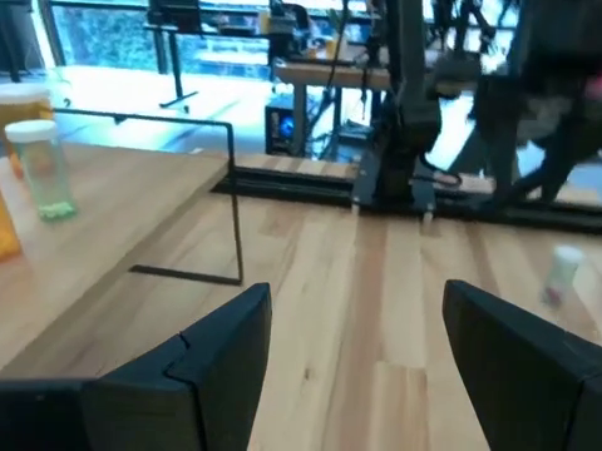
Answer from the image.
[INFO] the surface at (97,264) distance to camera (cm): 23.7
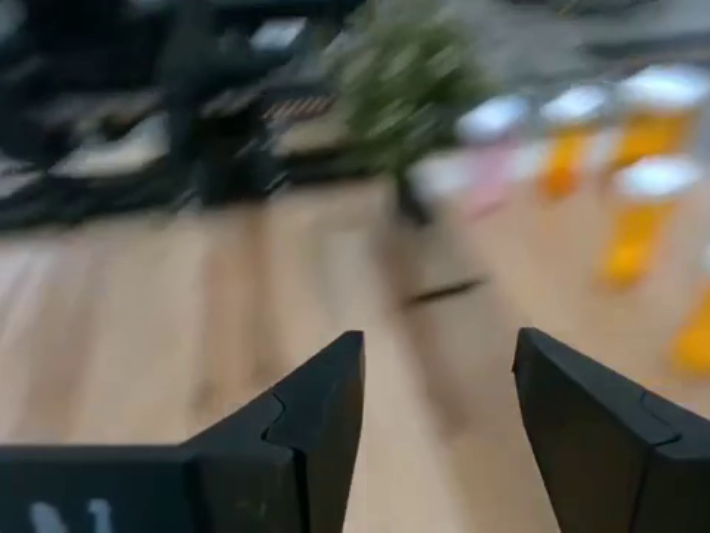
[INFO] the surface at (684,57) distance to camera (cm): 299.3
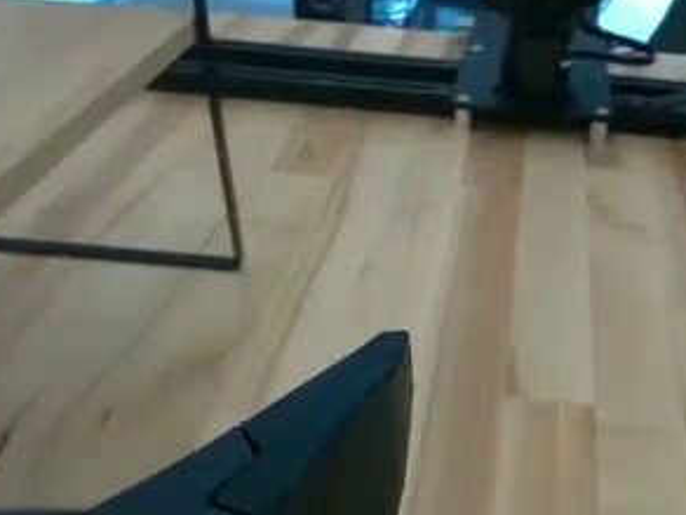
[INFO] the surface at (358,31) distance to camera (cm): 74.1
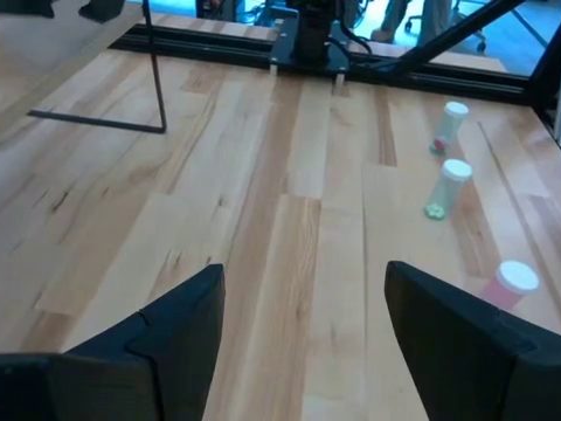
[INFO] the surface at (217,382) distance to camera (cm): 26.1
